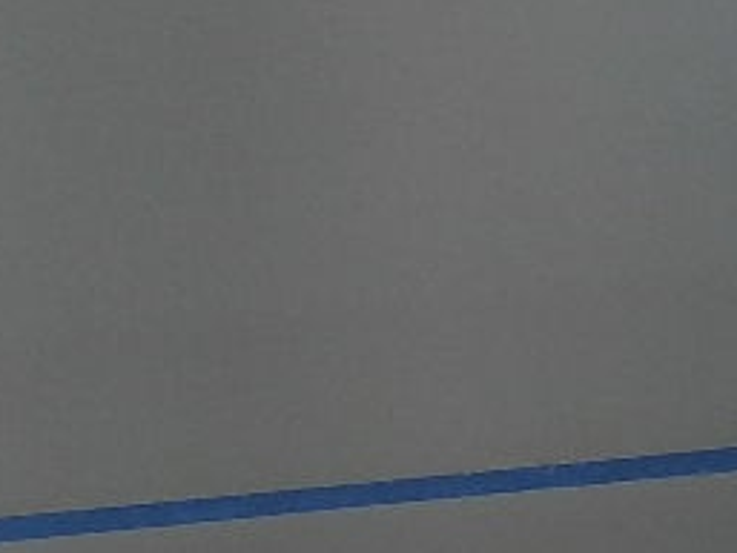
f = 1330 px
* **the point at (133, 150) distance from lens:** 59 centimeters.
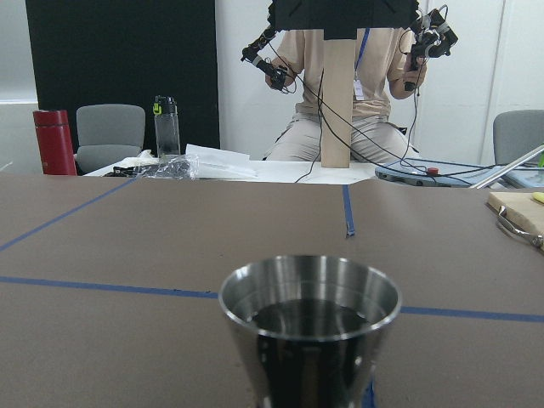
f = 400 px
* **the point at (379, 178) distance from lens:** 118 centimeters.
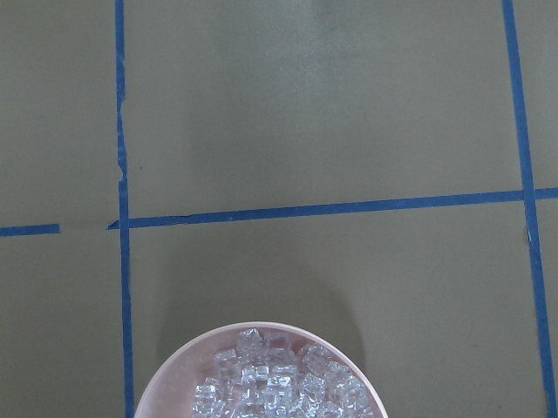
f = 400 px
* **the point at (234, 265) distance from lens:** 41 centimeters.
